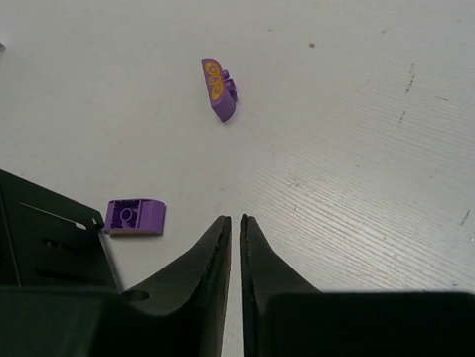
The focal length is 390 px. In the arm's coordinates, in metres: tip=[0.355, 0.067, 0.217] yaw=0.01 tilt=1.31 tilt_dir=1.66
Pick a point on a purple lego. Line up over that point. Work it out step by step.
Purple lego: pixel (129, 216)
Spot straight below the gripper: (313, 294)
Gap right in the image ≈ -0.178 m
Gap up in the image ≈ 0.081 m
Image right, in the arm's axes = (cos(yaw), sin(yaw)) = (cos(0.01), sin(0.01)) = (1.000, 0.010)
Image up, in the arm's axes = (-sin(yaw), cos(yaw)) = (-0.010, 1.000)
Move = gap right × image right + gap up × image up = -0.178 × (1.000, 0.010) + 0.081 × (-0.010, 1.000) = (-0.179, 0.079) m
Target = tip + move = (0.355, 0.067) + (-0.179, 0.079) = (0.176, 0.146) m
Length of the move = √((-0.179)² + 0.079²) = 0.196 m
Lined up before the move (within 0.02 m)? 0.196 ≥ 0.02, so no
